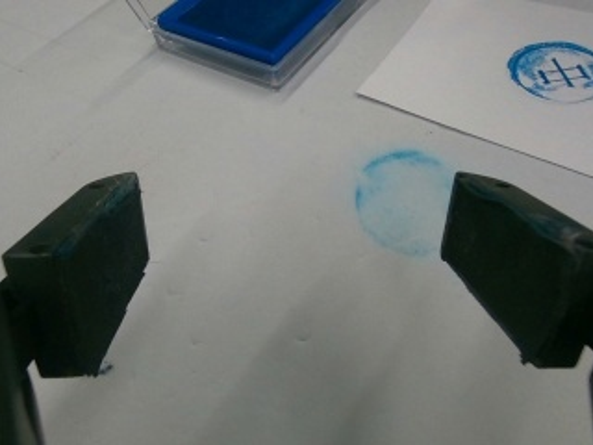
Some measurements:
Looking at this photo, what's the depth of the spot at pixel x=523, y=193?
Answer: roughly 0.090 metres
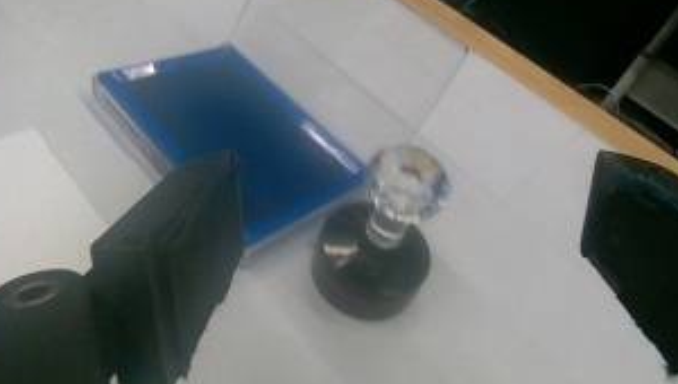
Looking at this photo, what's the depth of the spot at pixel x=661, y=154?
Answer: roughly 0.439 metres
